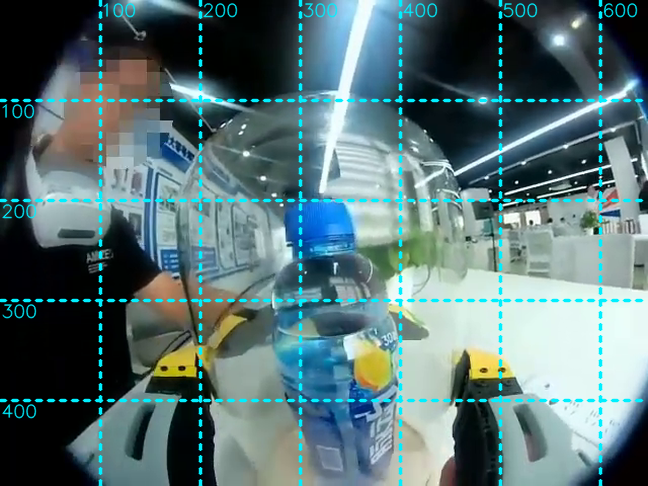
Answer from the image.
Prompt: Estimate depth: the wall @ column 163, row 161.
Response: Maybe 1.61m.

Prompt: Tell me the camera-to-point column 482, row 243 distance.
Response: Depth: 3.30m.

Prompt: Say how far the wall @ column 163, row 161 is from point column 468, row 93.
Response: approx 3.72m

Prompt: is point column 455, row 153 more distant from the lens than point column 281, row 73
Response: Yes.

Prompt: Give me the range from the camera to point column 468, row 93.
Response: Its depth is about 1.79m.

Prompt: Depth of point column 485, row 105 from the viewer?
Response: 1.89m or so.

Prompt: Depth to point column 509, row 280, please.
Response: Estimated at 0.64m.

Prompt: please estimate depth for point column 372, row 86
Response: Close to 2.02m.

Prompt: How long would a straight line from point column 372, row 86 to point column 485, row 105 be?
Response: Close to 1.65m.

